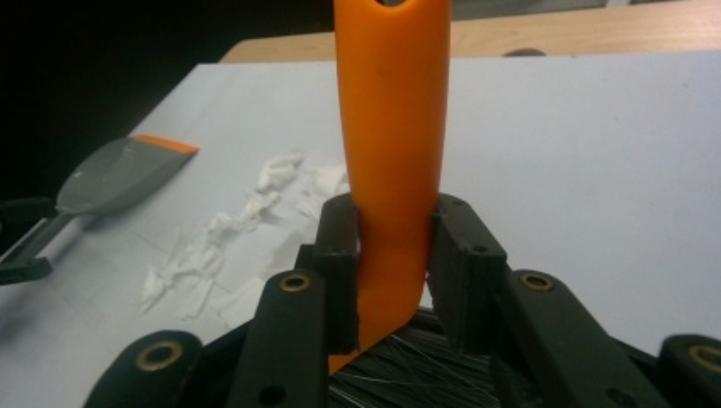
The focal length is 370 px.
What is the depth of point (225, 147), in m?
0.45
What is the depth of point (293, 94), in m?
0.46
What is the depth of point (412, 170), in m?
0.09
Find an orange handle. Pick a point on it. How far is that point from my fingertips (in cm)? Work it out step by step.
Where the fingertips would meet: at (389, 225), depth ≈ 11.2 cm
Orange handle: at (391, 38), depth ≈ 7.4 cm
Forward = object depth - fingertip depth = 7.4 - 11.2 = -3.8 cm
Right of the fingertips ≈ -0.2 cm
Down from the fingertips ≈ -4.0 cm
Distance = √(forward² + right² + down²) = √((-3.8)² + (-0.2)² + (-4.0)²) = 5.5 cm
